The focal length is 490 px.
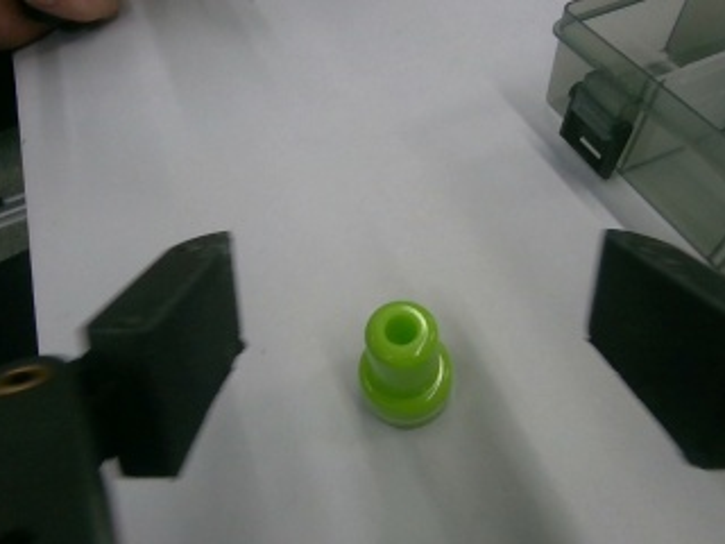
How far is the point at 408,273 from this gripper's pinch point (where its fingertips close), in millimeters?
58

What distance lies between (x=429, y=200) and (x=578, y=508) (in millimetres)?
112

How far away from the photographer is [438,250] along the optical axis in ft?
0.568

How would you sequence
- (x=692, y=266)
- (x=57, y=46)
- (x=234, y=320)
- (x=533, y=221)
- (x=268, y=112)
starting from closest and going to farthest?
(x=692, y=266), (x=234, y=320), (x=533, y=221), (x=268, y=112), (x=57, y=46)

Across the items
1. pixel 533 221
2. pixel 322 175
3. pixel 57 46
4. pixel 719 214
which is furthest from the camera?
pixel 57 46

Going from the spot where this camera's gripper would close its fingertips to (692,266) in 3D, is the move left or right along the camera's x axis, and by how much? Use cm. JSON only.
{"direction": "right", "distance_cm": 4.0}

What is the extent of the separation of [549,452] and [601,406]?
2.1 cm

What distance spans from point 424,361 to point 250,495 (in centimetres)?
6.4

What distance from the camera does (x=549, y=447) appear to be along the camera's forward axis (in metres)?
0.134

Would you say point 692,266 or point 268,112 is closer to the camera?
point 692,266

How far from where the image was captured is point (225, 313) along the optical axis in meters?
0.095

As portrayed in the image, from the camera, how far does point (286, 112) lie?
22.2 cm

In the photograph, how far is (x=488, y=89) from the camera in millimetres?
217

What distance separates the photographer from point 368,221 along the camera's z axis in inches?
7.23

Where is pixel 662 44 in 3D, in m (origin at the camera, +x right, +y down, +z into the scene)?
(0.132, -0.100, 0.210)

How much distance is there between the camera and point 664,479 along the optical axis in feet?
0.413

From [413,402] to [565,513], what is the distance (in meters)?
0.048

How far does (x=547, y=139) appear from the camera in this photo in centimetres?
19.7

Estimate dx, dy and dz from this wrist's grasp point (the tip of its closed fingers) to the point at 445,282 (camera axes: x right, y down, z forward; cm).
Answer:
(1.5, -0.3, 5.4)

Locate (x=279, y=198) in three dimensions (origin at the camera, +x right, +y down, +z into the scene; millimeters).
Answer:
(-32, -29, 194)

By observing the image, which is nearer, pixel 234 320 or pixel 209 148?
pixel 234 320

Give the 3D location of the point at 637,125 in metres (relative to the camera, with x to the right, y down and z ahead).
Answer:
(0.090, -0.048, 0.157)

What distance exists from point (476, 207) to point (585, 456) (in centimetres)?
9.2

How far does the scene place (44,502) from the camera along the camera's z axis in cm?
5.0

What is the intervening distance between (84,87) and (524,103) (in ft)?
0.695

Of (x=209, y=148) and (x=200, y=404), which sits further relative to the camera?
(x=209, y=148)

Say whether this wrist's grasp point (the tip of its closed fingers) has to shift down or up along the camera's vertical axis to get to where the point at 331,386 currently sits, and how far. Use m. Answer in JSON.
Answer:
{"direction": "down", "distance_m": 0.028}
